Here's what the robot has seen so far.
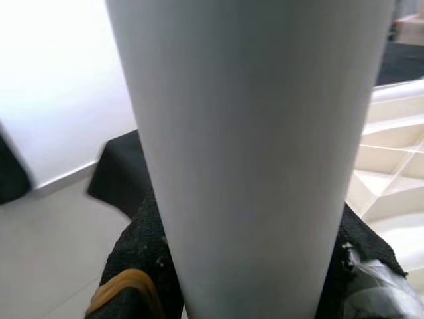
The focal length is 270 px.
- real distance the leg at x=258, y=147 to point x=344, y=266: 4cm
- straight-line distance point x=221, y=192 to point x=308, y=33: 3cm
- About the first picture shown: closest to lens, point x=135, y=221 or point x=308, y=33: point x=308, y=33
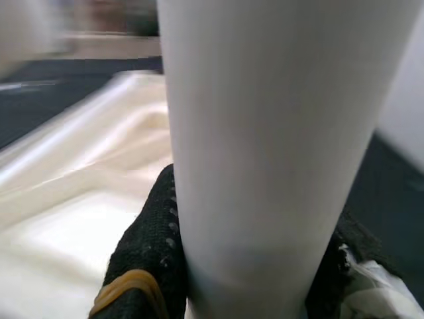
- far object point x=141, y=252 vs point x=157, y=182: point x=157, y=182
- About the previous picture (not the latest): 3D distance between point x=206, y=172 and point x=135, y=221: 3cm
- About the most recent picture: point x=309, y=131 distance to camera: 5cm
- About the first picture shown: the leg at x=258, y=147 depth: 5cm
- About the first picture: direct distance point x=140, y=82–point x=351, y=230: 6cm
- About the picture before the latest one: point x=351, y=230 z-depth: 7cm
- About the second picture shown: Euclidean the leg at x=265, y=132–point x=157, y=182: 4cm
